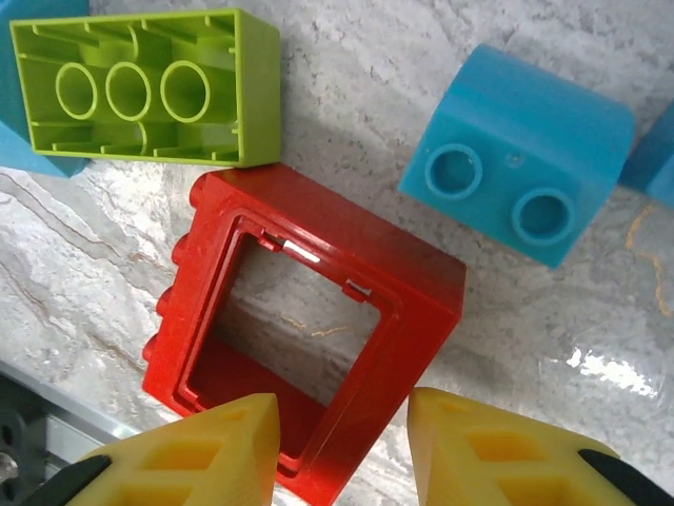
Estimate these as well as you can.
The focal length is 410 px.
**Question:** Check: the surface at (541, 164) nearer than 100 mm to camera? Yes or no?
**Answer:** Yes

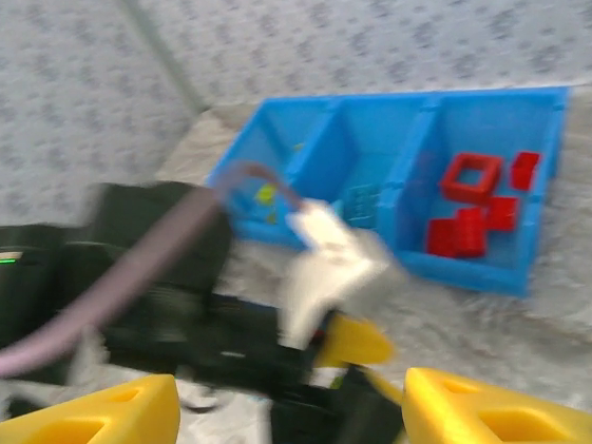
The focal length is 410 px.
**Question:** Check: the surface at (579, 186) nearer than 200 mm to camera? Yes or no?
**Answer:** No

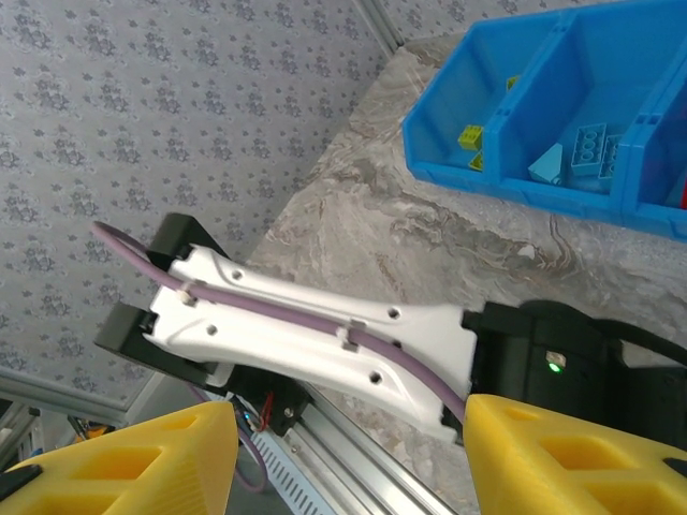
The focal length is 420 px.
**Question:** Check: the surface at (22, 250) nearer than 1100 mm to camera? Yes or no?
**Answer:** Yes

